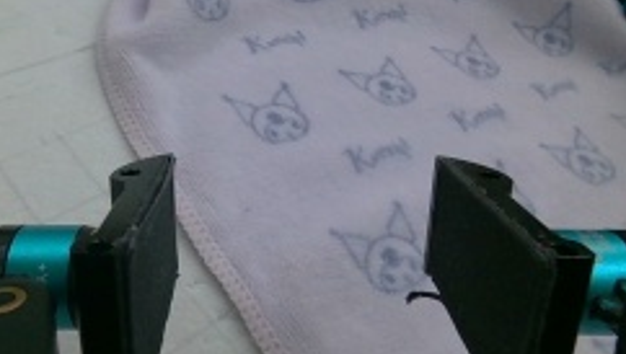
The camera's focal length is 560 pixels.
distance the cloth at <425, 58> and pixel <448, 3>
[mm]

distance from the cloth at <425, 58> to pixel <448, 3> is roughly 42 mm

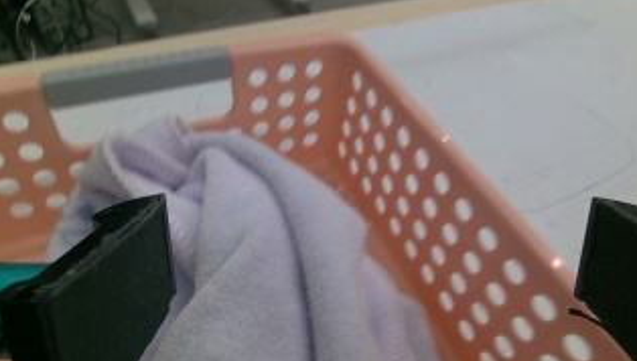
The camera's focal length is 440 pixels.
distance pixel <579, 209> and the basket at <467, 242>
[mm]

distance from pixel <579, 209> to the basket at <467, 242> is roughly 139 mm

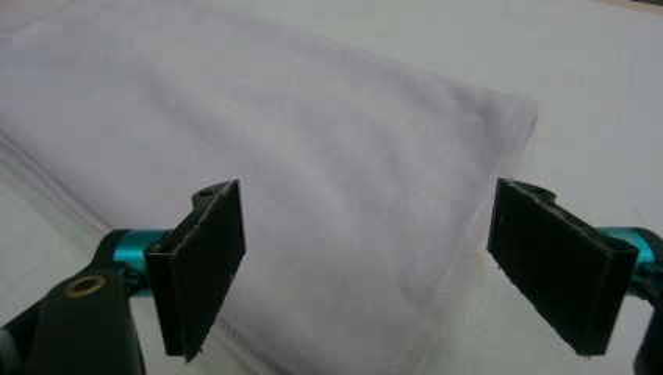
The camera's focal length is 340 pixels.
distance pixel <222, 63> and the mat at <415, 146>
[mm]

distance from pixel <222, 63> to the mat at <415, 146> is roughly 158 mm

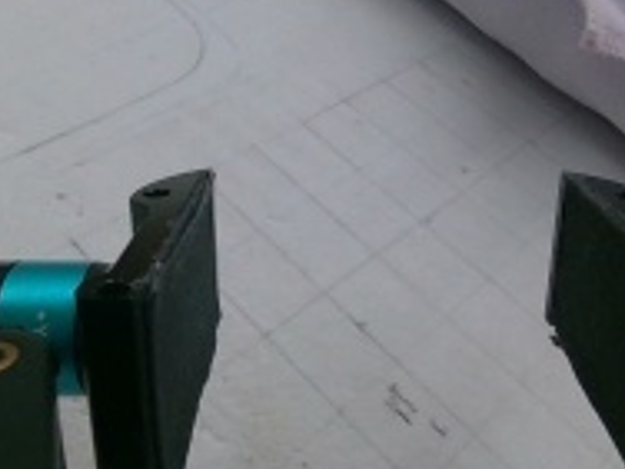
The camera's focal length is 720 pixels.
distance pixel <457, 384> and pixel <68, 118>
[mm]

distance from pixel <457, 384> to pixel <68, 118> is roughly 125 mm

